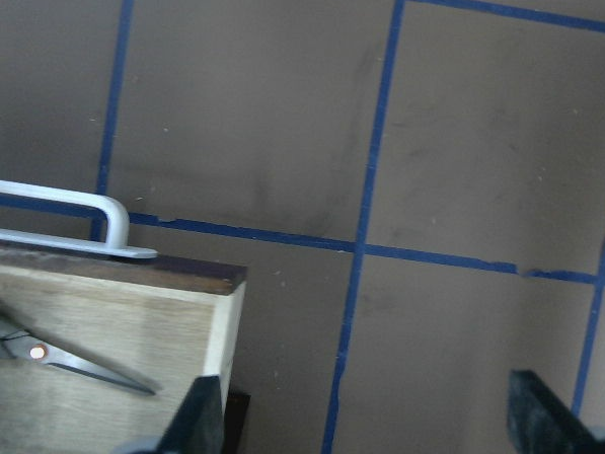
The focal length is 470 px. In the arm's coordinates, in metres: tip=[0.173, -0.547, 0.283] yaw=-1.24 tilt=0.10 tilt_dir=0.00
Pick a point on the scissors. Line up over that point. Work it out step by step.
Scissors: pixel (18, 343)
Where the gripper would land: (330, 272)
Gap right in the picture ≈ -0.217 m
Gap up in the picture ≈ -0.027 m
Picture right, in the arm's axes = (cos(yaw), sin(yaw)) = (cos(-1.24), sin(-1.24)) = (0.325, -0.946)
Picture up, in the arm's axes = (-sin(yaw), cos(yaw)) = (0.946, 0.325)
Move = gap right × picture right + gap up × picture up = -0.217 × (0.325, -0.946) + (-0.027) × (0.946, 0.325) = (-0.096, 0.197) m
Goal = tip + move = (0.173, -0.547) + (-0.096, 0.197) = (0.077, -0.350) m
Length of the move = √((-0.096)² + 0.197²) = 0.219 m
Lined up to begin with (within 0.02 m)? 0.219 ≥ 0.02, so no
